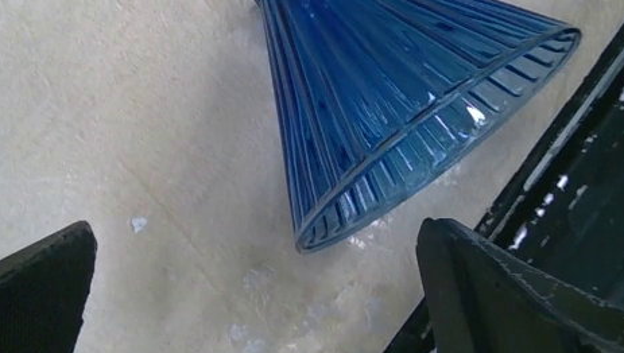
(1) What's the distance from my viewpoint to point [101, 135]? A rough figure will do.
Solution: 19 centimeters
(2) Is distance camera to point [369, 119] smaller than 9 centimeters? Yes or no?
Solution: No
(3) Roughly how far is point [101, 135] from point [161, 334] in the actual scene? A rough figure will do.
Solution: 7 centimeters
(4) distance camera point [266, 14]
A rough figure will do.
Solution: 18 centimeters
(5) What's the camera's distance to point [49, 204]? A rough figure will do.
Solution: 19 centimeters
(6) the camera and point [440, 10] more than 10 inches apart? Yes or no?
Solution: No
